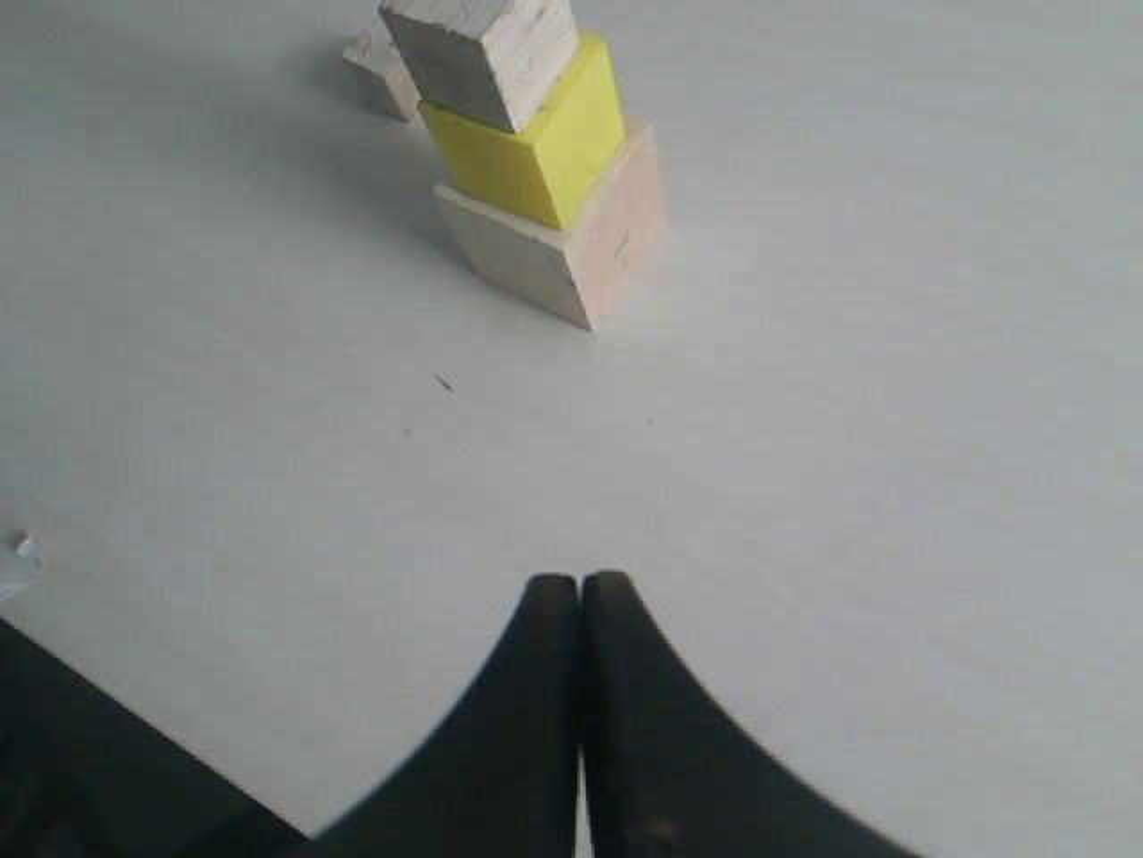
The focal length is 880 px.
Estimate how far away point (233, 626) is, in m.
0.44
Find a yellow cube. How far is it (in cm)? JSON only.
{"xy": [538, 174], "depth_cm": 36.8}
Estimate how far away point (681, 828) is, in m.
0.06
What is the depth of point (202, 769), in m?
0.44
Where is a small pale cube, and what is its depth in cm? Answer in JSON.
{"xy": [379, 67], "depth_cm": 53.3}
